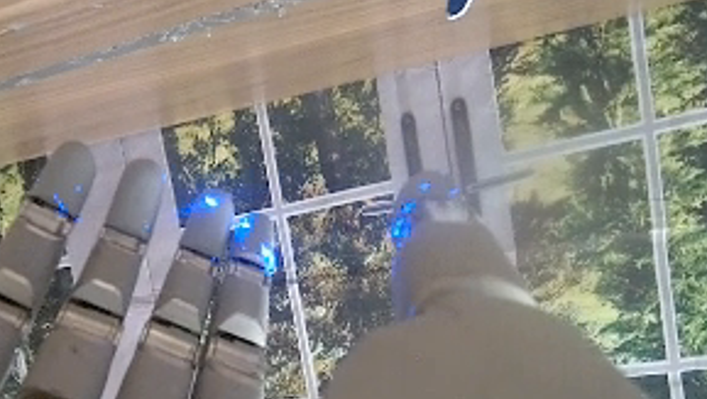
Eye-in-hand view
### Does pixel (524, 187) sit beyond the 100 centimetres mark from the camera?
no

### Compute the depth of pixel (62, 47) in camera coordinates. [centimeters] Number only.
29.3

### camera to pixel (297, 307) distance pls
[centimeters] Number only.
57.9

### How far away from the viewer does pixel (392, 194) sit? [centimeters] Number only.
57.2

